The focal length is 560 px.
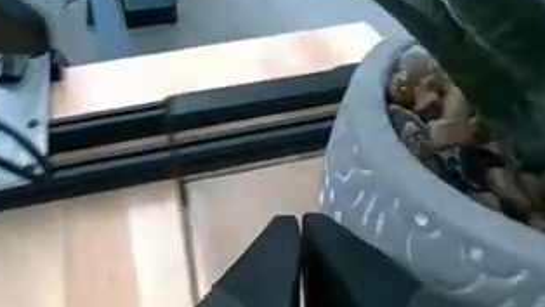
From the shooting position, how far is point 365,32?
1.924 feet

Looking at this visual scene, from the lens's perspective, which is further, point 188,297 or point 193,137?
point 193,137

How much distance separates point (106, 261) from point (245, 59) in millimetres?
262

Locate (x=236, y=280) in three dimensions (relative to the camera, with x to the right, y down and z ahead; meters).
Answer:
(-0.005, 0.017, 0.077)

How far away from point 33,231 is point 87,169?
56 mm

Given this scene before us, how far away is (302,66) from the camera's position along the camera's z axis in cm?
53.4

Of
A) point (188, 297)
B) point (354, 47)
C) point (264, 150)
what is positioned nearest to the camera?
point (188, 297)

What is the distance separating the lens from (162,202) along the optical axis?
39.7cm

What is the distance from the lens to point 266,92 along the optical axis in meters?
0.465

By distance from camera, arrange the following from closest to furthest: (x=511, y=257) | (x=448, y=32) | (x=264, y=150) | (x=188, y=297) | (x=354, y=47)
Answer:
(x=511, y=257) → (x=448, y=32) → (x=188, y=297) → (x=264, y=150) → (x=354, y=47)

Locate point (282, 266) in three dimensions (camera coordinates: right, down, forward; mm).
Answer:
(1, 16, 82)

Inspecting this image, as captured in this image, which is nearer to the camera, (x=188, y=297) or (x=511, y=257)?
(x=511, y=257)

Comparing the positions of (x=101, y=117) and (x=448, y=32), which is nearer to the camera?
(x=448, y=32)

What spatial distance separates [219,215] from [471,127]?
0.276 m

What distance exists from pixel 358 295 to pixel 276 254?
0.72 inches

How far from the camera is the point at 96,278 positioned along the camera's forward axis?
1.126 ft

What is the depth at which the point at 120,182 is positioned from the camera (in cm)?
40.6

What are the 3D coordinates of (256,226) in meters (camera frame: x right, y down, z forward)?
(-0.011, 0.049, 0.377)

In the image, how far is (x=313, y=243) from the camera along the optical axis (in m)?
0.094

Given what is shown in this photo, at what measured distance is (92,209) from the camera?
392 mm

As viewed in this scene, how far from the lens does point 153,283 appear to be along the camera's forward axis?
1.118 ft

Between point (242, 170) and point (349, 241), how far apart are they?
1.088ft

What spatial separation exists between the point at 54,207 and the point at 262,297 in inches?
14.06
